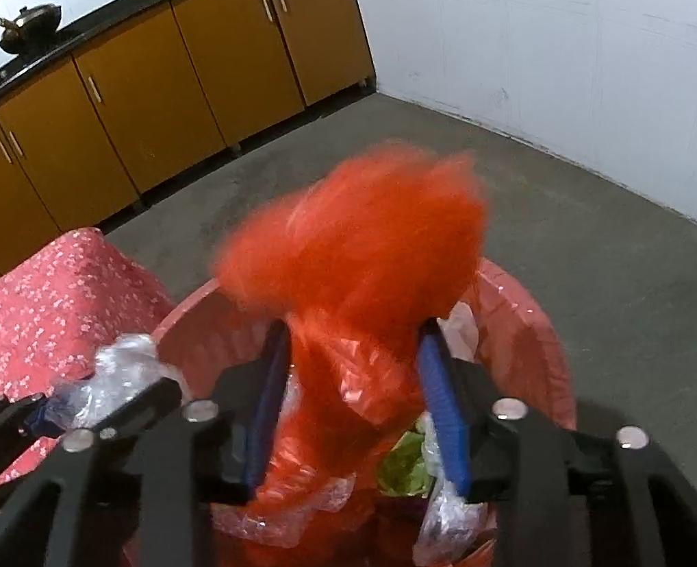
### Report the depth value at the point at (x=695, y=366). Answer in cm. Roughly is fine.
58

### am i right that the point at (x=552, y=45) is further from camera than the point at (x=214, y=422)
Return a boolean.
True

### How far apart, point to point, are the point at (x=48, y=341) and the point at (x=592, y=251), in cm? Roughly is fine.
100

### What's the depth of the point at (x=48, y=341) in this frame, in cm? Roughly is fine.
31

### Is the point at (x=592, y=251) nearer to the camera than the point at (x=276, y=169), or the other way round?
point at (x=592, y=251)

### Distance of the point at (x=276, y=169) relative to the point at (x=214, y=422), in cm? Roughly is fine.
154

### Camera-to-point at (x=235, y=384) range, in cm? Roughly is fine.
8

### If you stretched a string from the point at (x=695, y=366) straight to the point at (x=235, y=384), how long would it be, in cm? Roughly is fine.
85

